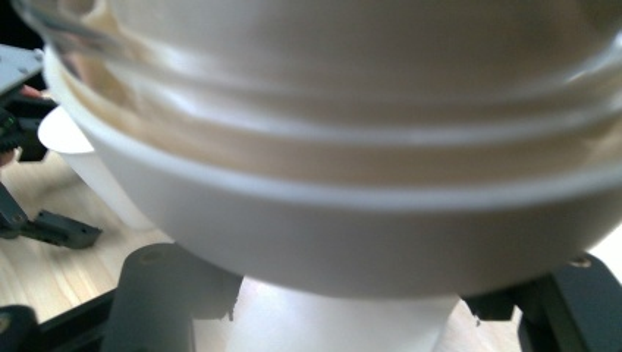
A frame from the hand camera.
(1) I want to know how far the spot at pixel (35,109) is from the camera. Answer in mm. Format: JSON
Solution: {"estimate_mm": 246}
(2) Which one is closer up, the spot at pixel (404,323) or the spot at pixel (60,112)? Format: JSON
Solution: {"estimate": "spot at pixel (404,323)"}
(3) Assess if the spot at pixel (377,327) is at a larger distance from the camera than the spot at pixel (145,222). Format: JSON
Solution: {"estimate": false}
(4) Find the depth of the spot at pixel (16,299). Answer in mm. Format: JSON
Solution: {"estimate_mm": 209}
(5) what's the real distance the spot at pixel (16,299) to the spot at pixel (145,222)
Answer in mm. Format: JSON
Solution: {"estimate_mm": 89}
(6) How far into the scene is the spot at pixel (33,118), counting from the camera in mm? Format: JSON
Solution: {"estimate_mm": 244}
(7) I want to know how far the spot at pixel (33,118) is from the spot at pixel (404,323). Answer in mm. Format: JSON
Solution: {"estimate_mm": 306}
(8) What's the distance between the spot at pixel (377,327) and the spot at pixel (60,112) in mm? Format: JSON
Solution: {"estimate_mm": 283}
